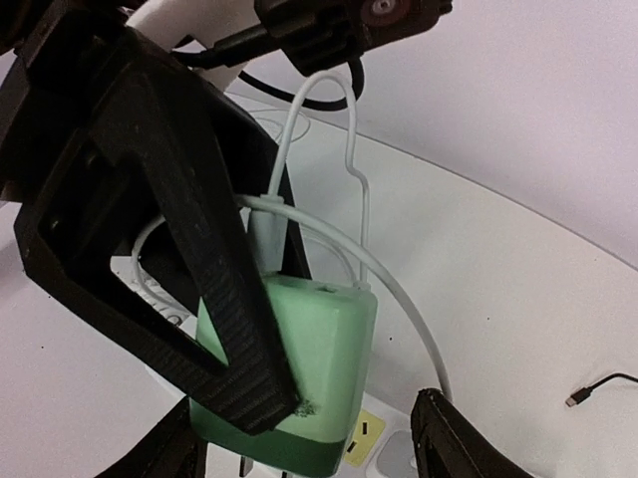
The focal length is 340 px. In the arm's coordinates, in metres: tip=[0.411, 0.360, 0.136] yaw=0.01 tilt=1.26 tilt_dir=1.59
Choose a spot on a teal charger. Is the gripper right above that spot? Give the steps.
Teal charger: at (324, 319)
Going straight down, the gripper lands at: (309, 414)
Offset right in the picture ≈ 0.004 m
Offset up in the picture ≈ 0.007 m
Picture right, in the arm's axes = (cos(yaw), sin(yaw)) = (cos(0.01), sin(0.01)) = (1.000, 0.010)
Picture up, in the arm's axes = (-sin(yaw), cos(yaw)) = (-0.010, 1.000)
Move = offset right × picture right + offset up × picture up = 0.004 × (1.000, 0.010) + 0.007 × (-0.010, 1.000) = (0.004, 0.007) m
Goal = tip + move = (0.411, 0.360) + (0.004, 0.007) = (0.415, 0.367) m
Length of the move = √(0.004² + 0.007²) = 0.008 m
Lined up (within 0.02 m)? 0.008 < 0.02, so yes
